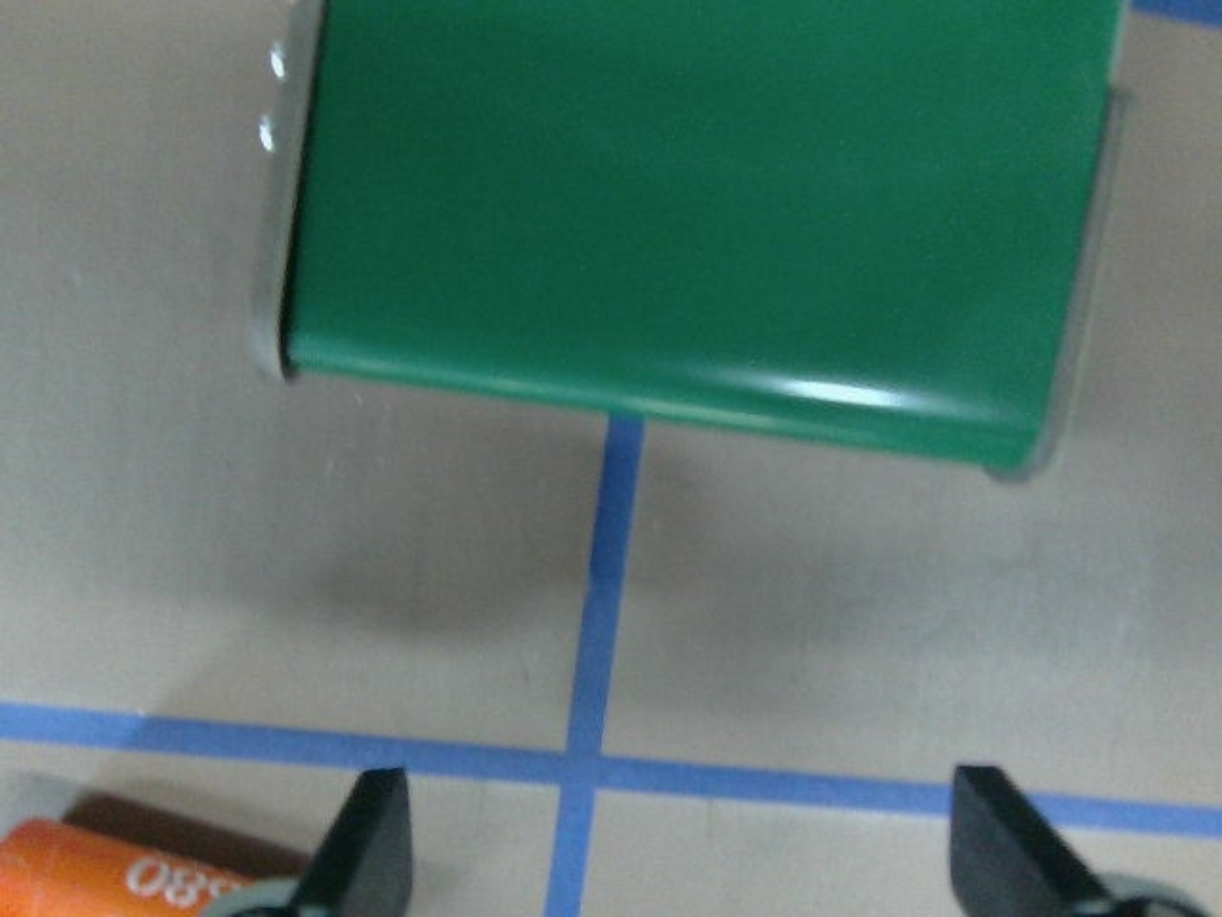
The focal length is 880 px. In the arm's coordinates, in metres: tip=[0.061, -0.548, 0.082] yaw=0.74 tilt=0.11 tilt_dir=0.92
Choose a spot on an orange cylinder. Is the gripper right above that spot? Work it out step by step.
Orange cylinder: at (62, 870)
Going straight down, the gripper lands at: (628, 642)
Offset right in the image ≈ -0.136 m
Offset up in the image ≈ -0.039 m
Image right, in the arm's axes = (cos(yaw), sin(yaw)) = (cos(0.74), sin(0.74)) = (0.738, 0.674)
Image up, in the arm's axes = (-sin(yaw), cos(yaw)) = (-0.674, 0.738)
Move = offset right × image right + offset up × image up = -0.136 × (0.738, 0.674) + (-0.039) × (-0.674, 0.738) = (-0.074, -0.120) m
Goal = tip + move = (0.061, -0.548) + (-0.074, -0.120) = (-0.013, -0.668) m
Distance to move = √((-0.074)² + (-0.120)²) = 0.141 m
Lined up (within 0.02 m)? 0.141 ≥ 0.02, so no
